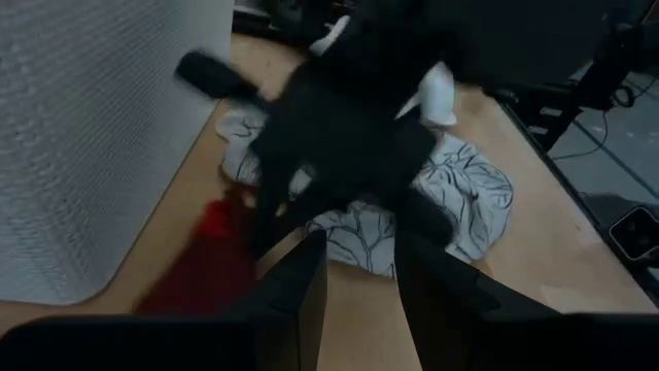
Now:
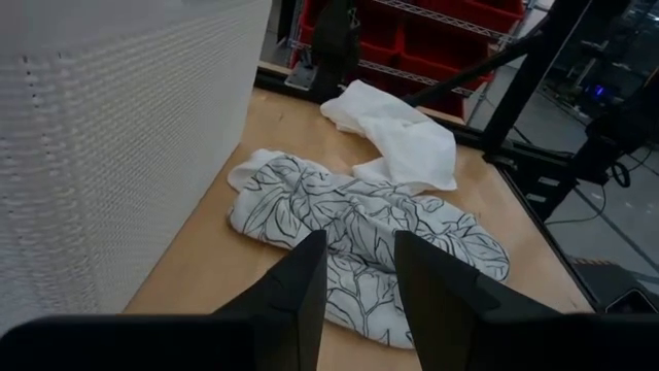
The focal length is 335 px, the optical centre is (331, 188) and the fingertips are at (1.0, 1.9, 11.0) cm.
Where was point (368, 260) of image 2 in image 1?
[368, 198]
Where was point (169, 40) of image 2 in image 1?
out of view
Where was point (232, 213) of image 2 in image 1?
[223, 162]
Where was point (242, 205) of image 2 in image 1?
[233, 153]
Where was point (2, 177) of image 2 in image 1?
out of view
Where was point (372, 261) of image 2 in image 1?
[372, 199]
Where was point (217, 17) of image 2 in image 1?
out of view
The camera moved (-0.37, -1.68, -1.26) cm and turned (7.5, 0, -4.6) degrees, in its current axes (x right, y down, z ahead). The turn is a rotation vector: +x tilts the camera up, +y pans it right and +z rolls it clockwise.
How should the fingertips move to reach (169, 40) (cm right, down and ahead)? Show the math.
Same point in image 1: out of view, so can't triangulate
Estimated depth ≈ 17.2 cm
Right of the camera ≈ -8.5 cm
Down from the camera ≈ -7.7 cm
Offset = (right, down, depth) − fingertips = (-8.5, -7.7, 17.2) − (1.0, 1.9, 11.0) = (-9.5, -9.6, 6.2) cm
If I closed now, would that point be between the fingertips? no
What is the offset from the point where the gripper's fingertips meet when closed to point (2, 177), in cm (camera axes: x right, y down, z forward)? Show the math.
Same point in image 1: out of view, so can't triangulate
Estimated depth ≈ 12.5 cm
Right of the camera ≈ -12.5 cm
Down from the camera ≈ -0.4 cm
Offset = (right, down, depth) − fingertips = (-12.5, -0.4, 12.5) − (1.0, 1.9, 11.0) = (-13.5, -2.3, 1.5) cm
If I closed now, would that point be between the fingertips? no
